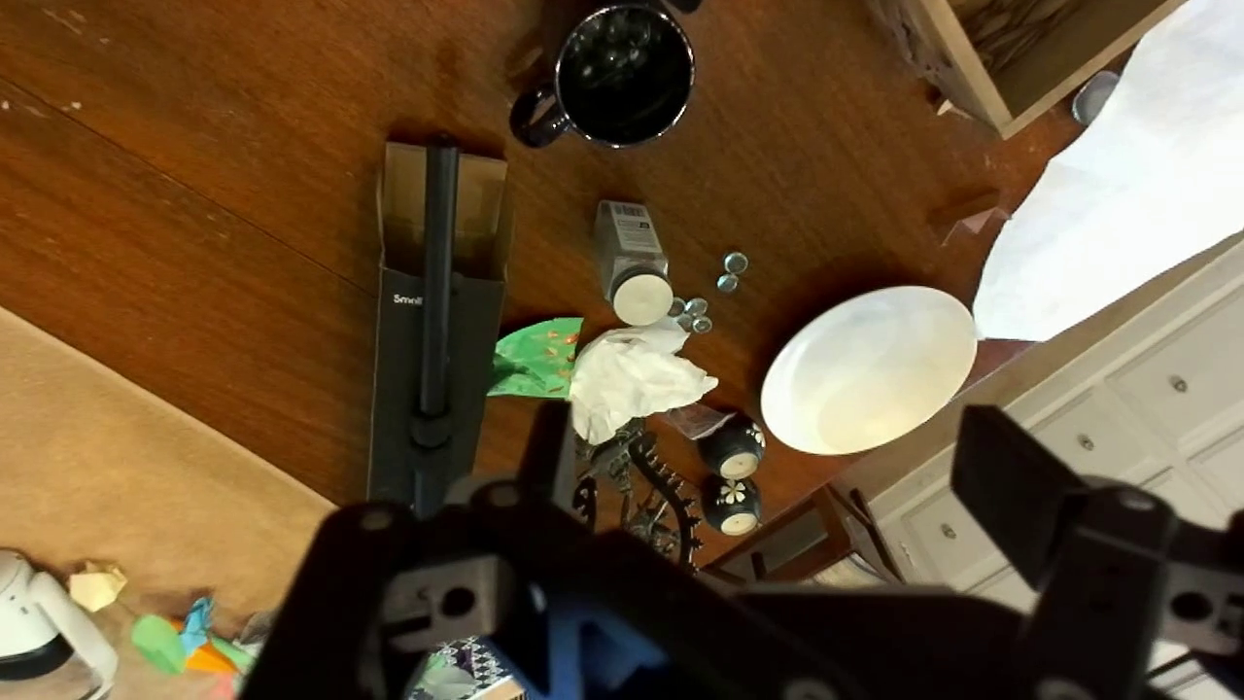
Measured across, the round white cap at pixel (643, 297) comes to 1.6 in.
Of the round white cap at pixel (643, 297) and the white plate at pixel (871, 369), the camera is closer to the round white cap.
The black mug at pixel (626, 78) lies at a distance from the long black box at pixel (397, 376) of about 11.0 in.
